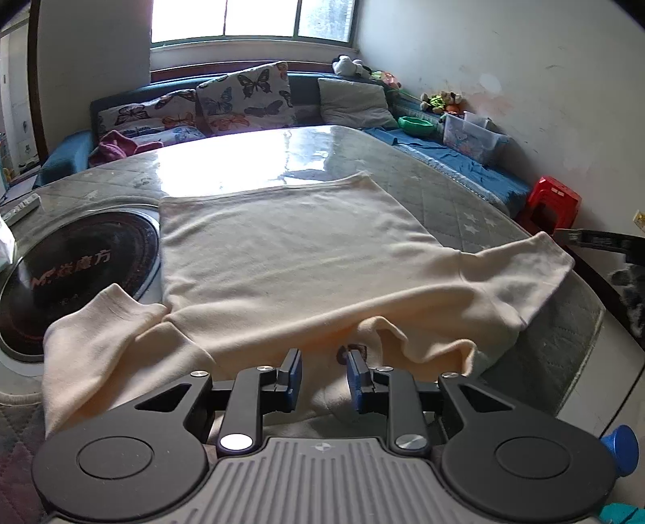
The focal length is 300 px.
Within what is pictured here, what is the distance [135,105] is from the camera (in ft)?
4.02

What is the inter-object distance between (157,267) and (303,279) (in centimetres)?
14.4

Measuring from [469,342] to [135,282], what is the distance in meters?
0.28

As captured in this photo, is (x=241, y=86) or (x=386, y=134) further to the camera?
(x=386, y=134)

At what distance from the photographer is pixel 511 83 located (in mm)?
1441

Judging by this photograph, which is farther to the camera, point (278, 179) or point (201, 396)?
point (278, 179)

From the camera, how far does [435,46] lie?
1777 millimetres

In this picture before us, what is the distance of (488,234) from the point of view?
37.4 centimetres

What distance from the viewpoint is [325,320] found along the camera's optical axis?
20.0 centimetres

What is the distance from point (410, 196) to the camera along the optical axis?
419mm

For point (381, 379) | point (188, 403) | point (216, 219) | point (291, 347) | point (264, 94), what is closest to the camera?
point (188, 403)

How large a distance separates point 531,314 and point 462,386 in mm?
227

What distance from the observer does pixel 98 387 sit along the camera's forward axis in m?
0.14

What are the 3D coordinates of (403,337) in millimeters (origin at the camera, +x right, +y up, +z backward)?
(52, -36, -194)

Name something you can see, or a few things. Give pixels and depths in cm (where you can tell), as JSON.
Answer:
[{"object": "table", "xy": [463, 201], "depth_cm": 44.2}, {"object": "remote", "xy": [22, 207]}, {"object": "round black hob", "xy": [81, 274], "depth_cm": 23.8}, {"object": "cream short-sleeved shirt", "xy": [281, 250], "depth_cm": 28.0}]

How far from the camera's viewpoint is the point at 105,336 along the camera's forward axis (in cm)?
17.5

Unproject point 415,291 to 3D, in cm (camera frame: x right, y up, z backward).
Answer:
(6.7, -0.6, -21.7)

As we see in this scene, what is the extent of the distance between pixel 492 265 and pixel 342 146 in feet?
1.30
